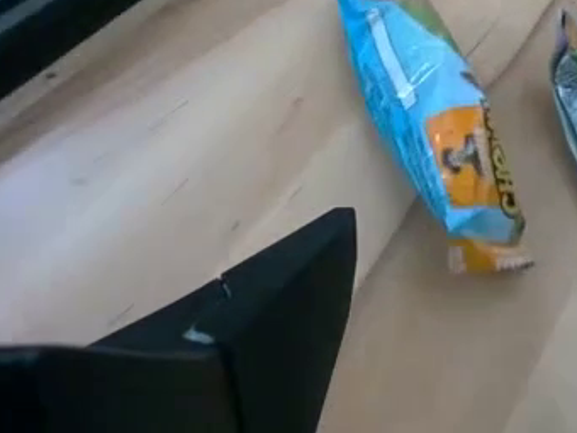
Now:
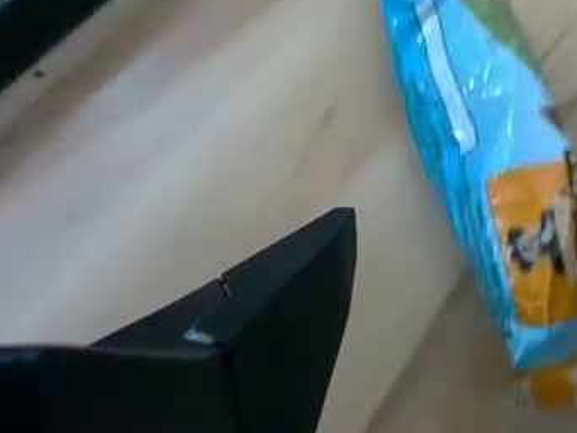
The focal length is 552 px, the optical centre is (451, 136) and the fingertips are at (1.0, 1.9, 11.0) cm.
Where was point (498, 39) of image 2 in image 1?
[429, 31]
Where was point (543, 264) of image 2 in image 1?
[468, 167]
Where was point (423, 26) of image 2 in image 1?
[372, 27]
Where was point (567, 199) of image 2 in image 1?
[483, 130]
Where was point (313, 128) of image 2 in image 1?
[285, 112]
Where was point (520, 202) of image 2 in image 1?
[449, 131]
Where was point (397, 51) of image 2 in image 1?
[353, 47]
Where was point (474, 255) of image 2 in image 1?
[417, 174]
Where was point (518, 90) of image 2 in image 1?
[446, 62]
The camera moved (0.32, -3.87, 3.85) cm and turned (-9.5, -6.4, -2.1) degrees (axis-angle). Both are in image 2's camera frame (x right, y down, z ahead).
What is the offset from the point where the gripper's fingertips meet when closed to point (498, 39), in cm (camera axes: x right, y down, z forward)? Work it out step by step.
Match in image 1: (429, 31)
Lens distortion: small
Corrected for the turn = (429, 31) rotated by (9.5, 6.4, 2.1) degrees = (497, -68)
Shift in y = -68 - 39 = -107 px
Pixels from centre = -68 - 136 = -204 px
Depth = (focal length * move down - pixels from centre * move ahead) / shift = (552 * (-3.87) - (-204) * 3.85) / (-107) = (-2136.24 - (-785.4)) / (-107) = -1350.84 / (-107) = 12.6 cm
Right of the camera = (x - centre x) * depth / focal length = (498 - 451) * 12.6 / 552 = 1.1 cm
Down from the camera = (y - centre y) * depth / focal length = (39 - 136) * 12.6 / 552 = -2.2 cm
Offset = (right, down, depth) - fingertips = (1.1, -2.2, 12.6) - (1.0, 1.9, 11.0) = (0.1, -4.1, 1.6) cm
Between the fingers? no
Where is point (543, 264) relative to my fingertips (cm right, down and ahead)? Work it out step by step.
Match in image 1: (468, 167)
Lens distortion: small
Corrected for the turn = (468, 167) rotated by (9.5, 6.4, 2.1) degrees = (531, 77)
Shift in y = 77 - 264 = -187 px
Pixels from centre = 77 - 136 = -59 px
Depth = (focal length * move down - pixels from centre * move ahead) / shift = (552 * (-3.87) - (-59) * 3.85) / (-187) = (-2136.24 - (-227.15)) / (-187) = -1909.09 / (-187) = 10.2 cm
Right of the camera = (x - centre x) * depth / focal length = (543 - 451) * 10.2 / 552 = 1.7 cm
Down from the camera = (y - centre y) * depth / focal length = (264 - 136) * 10.2 / 552 = 2.4 cm
Offset = (right, down, depth) - fingertips = (1.7, 2.4, 10.2) - (1.0, 1.9, 11.0) = (0.7, 0.5, -0.8) cm
Between the fingers? yes
